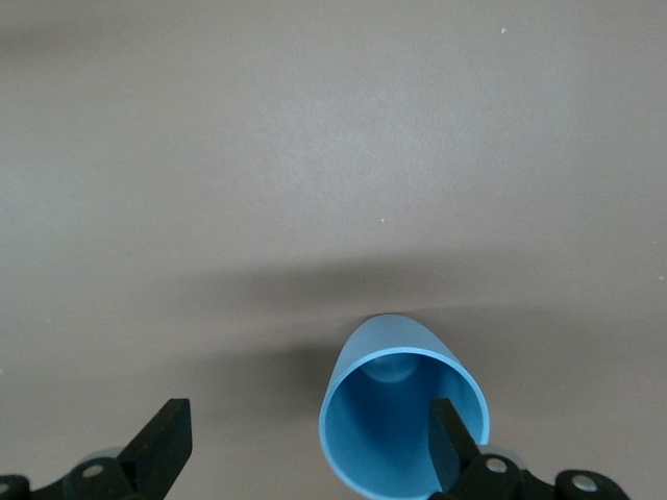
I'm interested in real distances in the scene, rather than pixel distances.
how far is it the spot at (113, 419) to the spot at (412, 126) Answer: 315 millimetres
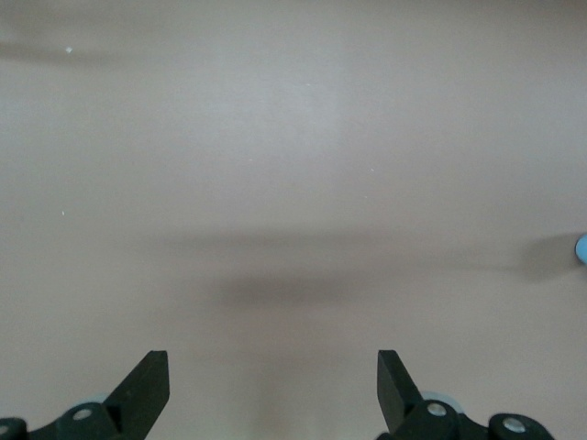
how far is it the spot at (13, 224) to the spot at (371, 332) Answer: 620 millimetres
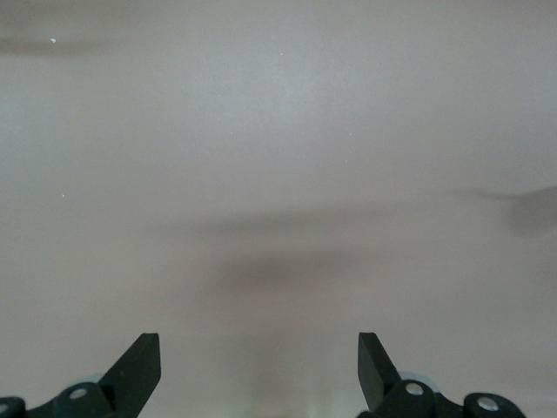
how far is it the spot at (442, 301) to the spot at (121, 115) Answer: 642 millimetres
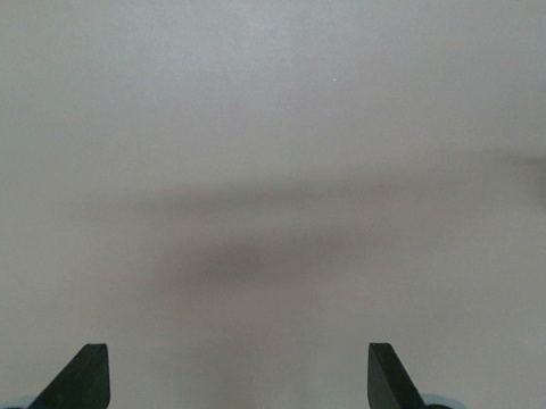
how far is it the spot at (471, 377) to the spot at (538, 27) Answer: 498 millimetres
